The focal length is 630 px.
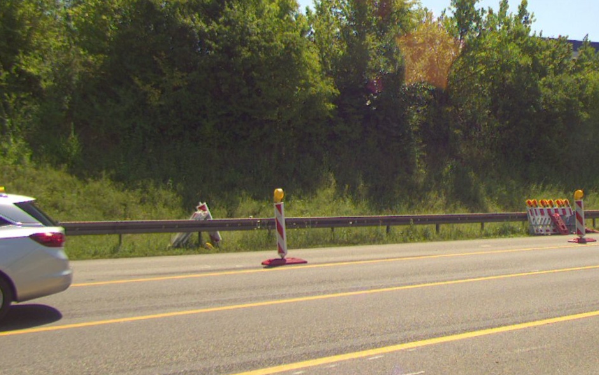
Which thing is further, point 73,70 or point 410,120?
point 410,120

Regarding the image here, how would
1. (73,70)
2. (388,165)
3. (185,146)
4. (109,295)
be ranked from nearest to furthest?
(109,295) < (185,146) < (73,70) < (388,165)

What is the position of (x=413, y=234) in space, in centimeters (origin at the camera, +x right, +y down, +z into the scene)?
(359, 141, 1953)

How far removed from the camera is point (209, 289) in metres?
9.71

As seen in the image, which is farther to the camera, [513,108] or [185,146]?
[513,108]

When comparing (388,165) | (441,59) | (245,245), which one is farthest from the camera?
(441,59)

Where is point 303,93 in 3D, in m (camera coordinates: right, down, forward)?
(0.20, -3.44, 24.27)

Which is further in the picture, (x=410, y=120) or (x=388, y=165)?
(x=410, y=120)

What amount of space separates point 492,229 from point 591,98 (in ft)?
54.4

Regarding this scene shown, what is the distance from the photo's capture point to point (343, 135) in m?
26.4

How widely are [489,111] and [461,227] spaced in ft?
43.6

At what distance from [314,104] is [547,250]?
12139 mm

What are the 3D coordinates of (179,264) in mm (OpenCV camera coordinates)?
(-2422, 1514, 13310)

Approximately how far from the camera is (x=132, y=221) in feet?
52.2

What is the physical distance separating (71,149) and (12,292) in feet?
47.3

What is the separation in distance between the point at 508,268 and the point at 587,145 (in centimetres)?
2437

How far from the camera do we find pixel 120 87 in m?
23.6

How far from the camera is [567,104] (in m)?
30.9

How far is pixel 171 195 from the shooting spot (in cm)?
2030

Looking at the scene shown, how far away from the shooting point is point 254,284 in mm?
10147

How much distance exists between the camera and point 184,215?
64.4 ft

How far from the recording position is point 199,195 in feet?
67.7

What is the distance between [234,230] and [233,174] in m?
4.27
